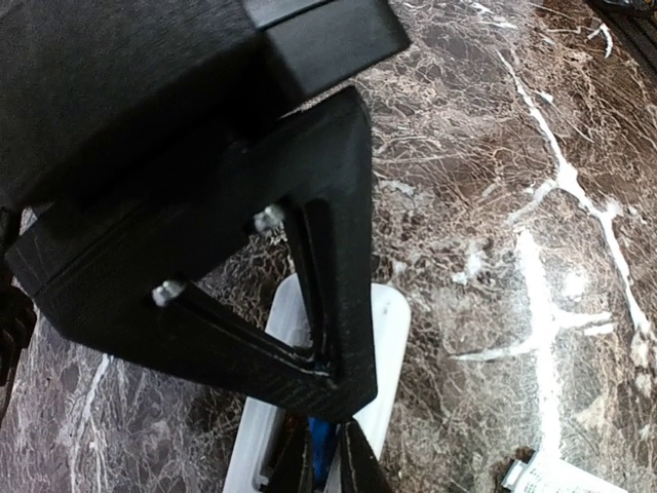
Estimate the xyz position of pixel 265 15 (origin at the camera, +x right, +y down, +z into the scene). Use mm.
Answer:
(-6, -25, 32)

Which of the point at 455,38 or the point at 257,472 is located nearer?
the point at 257,472

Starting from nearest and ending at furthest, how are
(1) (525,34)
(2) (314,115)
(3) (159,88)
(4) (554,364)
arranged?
(3) (159,88)
(2) (314,115)
(4) (554,364)
(1) (525,34)

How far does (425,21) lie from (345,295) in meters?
0.22

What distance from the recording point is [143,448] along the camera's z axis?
12.5cm

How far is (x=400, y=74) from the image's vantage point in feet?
0.60

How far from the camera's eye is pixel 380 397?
0.336 feet

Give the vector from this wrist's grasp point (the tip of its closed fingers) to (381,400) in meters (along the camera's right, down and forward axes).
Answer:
(0.017, -0.007, 0.010)

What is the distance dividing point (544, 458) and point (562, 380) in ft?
0.10

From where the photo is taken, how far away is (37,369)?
6.05 inches

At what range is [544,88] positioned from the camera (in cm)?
15.9

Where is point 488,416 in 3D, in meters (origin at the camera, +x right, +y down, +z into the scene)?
(0.060, 0.060, 0.106)

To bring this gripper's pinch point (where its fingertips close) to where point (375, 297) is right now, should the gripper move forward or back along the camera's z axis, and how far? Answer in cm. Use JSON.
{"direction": "forward", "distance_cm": 2.3}

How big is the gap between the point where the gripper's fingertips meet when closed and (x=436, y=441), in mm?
44

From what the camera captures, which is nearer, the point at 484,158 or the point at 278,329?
the point at 278,329

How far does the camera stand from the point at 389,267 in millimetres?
137

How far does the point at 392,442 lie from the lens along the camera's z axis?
11.0 cm

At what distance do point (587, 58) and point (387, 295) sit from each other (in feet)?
0.71

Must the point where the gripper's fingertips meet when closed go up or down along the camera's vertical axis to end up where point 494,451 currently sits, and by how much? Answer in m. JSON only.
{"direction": "down", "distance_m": 0.018}

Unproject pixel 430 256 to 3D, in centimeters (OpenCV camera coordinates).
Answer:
(4.4, 0.3, 13.6)

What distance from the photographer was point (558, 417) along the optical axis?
0.323 feet

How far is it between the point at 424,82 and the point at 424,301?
0.12 meters

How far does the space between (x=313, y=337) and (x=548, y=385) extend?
0.09 m

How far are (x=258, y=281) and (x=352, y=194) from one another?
9.4 cm

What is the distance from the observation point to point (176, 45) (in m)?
0.03

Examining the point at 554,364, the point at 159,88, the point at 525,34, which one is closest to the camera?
the point at 159,88

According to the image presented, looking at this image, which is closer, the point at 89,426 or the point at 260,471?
the point at 260,471
